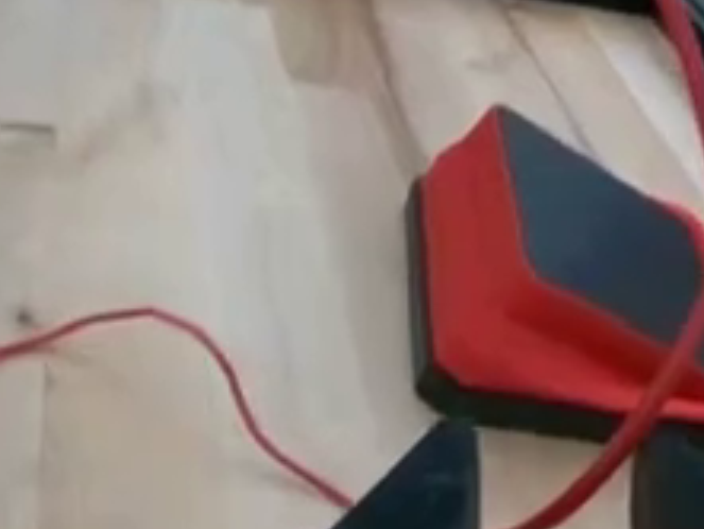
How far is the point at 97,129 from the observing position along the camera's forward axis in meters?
0.375

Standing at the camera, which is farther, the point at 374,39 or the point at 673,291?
the point at 374,39

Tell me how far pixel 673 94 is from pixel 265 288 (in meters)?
0.280

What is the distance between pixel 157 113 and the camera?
0.391 meters

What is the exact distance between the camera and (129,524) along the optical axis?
0.251 m

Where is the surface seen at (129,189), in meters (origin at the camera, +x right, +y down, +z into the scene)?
(-0.072, -0.024, 0.352)

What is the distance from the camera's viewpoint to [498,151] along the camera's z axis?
327 millimetres

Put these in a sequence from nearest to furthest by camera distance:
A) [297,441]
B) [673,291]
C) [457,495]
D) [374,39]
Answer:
1. [457,495]
2. [297,441]
3. [673,291]
4. [374,39]

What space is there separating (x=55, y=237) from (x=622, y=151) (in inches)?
9.83

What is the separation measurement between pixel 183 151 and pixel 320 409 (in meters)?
0.127

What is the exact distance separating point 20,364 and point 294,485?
3.14 inches

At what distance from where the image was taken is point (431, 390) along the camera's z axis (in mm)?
300

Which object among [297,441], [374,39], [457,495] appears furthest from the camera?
[374,39]

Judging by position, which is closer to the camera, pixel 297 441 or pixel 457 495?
pixel 457 495

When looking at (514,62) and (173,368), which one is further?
(514,62)

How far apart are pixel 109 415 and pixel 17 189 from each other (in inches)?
3.90

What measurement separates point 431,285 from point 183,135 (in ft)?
0.387

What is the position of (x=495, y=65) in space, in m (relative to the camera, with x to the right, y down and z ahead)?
(0.069, -0.094, 0.487)

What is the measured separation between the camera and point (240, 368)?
0.983 ft

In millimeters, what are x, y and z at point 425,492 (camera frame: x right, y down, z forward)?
(6, 19, 86)

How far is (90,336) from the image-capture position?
297 millimetres

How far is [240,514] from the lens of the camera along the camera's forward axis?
260mm

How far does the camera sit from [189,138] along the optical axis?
38.3 cm
